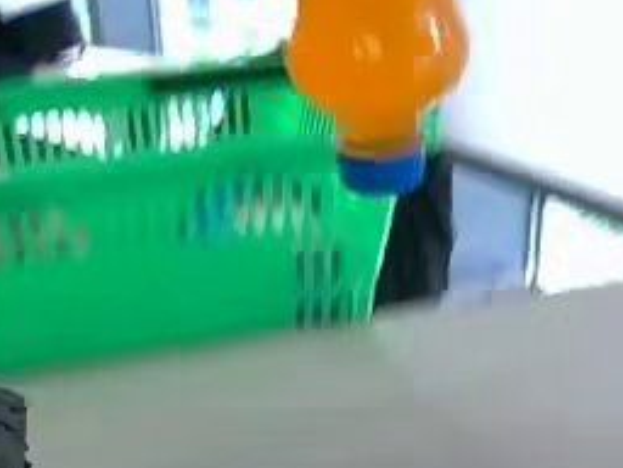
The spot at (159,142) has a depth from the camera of 83.4 cm.
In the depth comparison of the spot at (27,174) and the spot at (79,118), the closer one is the spot at (27,174).
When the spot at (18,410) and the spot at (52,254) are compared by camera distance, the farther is the spot at (52,254).
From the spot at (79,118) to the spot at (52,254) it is 26.1 cm.
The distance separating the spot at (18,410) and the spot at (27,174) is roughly 48.0 cm.
